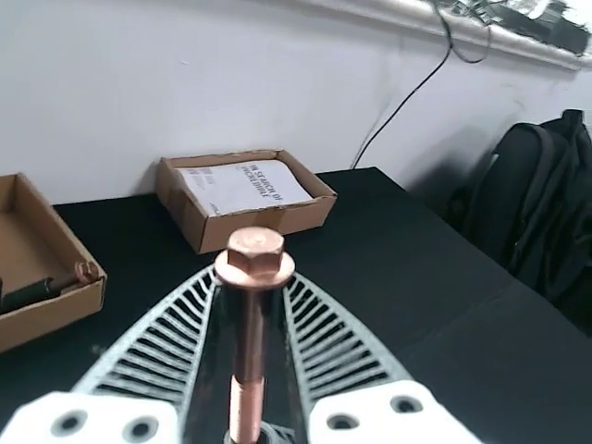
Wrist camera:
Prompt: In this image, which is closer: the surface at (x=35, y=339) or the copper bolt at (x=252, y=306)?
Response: The copper bolt at (x=252, y=306).

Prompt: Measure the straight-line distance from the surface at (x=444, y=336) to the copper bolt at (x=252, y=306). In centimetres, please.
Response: 38.8 cm.

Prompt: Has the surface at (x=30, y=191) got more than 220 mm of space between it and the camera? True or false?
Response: True.

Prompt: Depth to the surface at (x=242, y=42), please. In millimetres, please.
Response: 482 mm.

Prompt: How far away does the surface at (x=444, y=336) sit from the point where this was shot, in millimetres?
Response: 442 mm.

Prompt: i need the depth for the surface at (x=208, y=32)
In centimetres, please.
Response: 44.9 cm.

